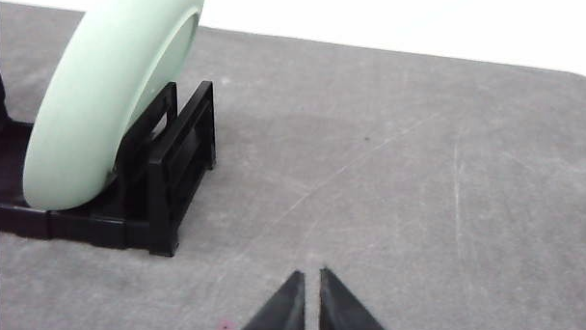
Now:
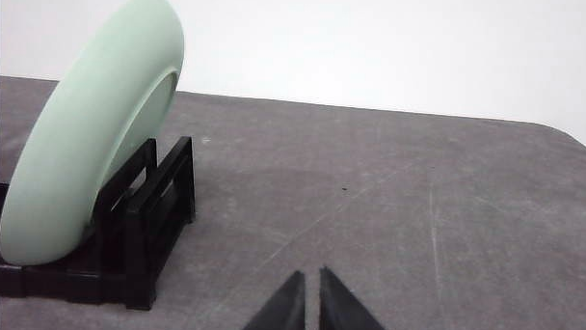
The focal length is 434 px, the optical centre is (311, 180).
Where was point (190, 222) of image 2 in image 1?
[211, 169]
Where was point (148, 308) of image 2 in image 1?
[171, 255]
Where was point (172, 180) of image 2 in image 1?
[193, 127]
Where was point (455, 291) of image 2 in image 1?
[475, 251]
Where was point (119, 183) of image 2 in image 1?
[142, 129]
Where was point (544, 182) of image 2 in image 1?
[575, 138]
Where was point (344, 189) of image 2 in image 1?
[367, 139]
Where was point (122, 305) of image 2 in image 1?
[146, 251]
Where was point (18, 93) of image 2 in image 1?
[34, 23]
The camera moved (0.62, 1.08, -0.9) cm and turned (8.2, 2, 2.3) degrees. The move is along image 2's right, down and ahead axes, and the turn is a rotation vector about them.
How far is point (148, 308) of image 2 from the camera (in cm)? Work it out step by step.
Same point in image 1: (171, 255)
Lens distortion: small
Without the rotation = (171, 255) rotated by (-8.2, -2, -2.3) degrees = (153, 329)
Disparity in y = 329 − 308 = 21 px
Pixels from centre = 329 − 180 = 149 px
Depth = (focal length × move down − pixels from centre × move ahead) / disparity = (434 × 1.08 − 149 × (-0.9)) / 21 = (468.72 − (-134.1)) / 21 = 602.82 / 21 = 28.7 cm
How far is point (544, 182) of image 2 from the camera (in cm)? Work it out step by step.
Same point in image 1: (575, 138)
Lens distortion: small
Without the rotation = (575, 138) rotated by (-8.2, -2, -2.3) degrees = (553, 190)
Disparity in x = 553 − 544 = 9 px, too small to triangulate
Depth ≈ 53.4 cm
